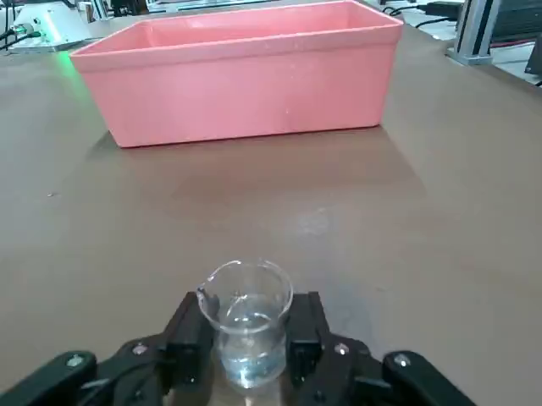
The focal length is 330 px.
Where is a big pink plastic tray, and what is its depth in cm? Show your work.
Pixel: (306, 67)
Endpoints: (88, 86), (392, 60)
Size in pixels = sqrt((392 - 88)^2 + (86 - 60)^2) = 305 px
Actual size ≈ 30.0 cm
Depth = focal length * actual size / size in pixels = 330 * 30.0 / 305 = 32.5 cm
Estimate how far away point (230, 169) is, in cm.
31.6
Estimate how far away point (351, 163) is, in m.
0.307
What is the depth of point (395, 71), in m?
0.530
